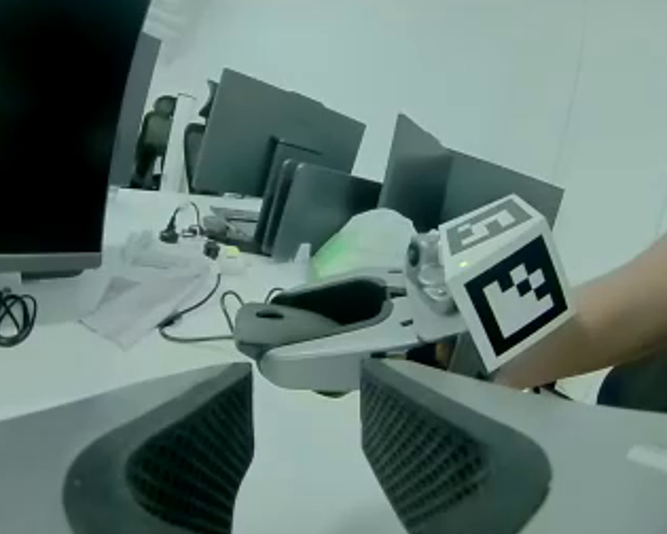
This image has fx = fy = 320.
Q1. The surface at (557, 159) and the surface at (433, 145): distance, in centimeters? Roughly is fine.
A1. ~74 centimeters

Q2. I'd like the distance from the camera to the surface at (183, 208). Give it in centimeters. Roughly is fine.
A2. ~94 centimeters

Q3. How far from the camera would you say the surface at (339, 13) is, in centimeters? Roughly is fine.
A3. ~170 centimeters

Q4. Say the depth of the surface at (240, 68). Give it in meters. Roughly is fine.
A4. ~2.23 meters

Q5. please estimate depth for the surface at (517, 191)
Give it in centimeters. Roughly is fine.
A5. ~121 centimeters

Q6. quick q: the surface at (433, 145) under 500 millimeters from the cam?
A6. no

